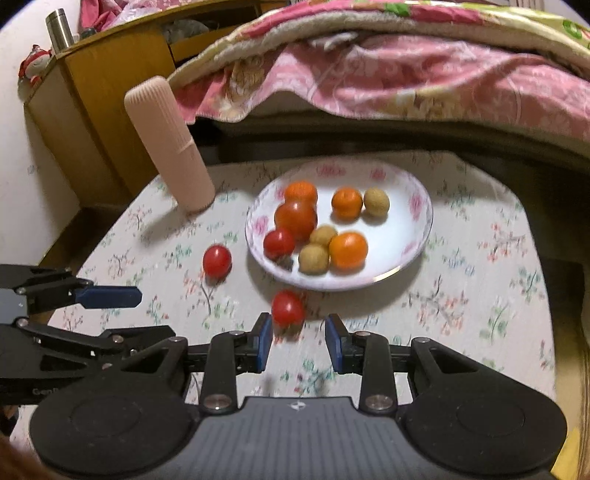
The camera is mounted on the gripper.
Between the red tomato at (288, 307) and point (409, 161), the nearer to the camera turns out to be the red tomato at (288, 307).
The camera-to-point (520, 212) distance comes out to 9.1 inches.
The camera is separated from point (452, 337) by 7.2 inches.
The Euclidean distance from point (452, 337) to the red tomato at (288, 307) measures 5.2 inches.
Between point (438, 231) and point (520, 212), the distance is 4.5 inches.
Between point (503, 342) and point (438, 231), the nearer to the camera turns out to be point (503, 342).
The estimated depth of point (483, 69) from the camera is 7.4 inches.
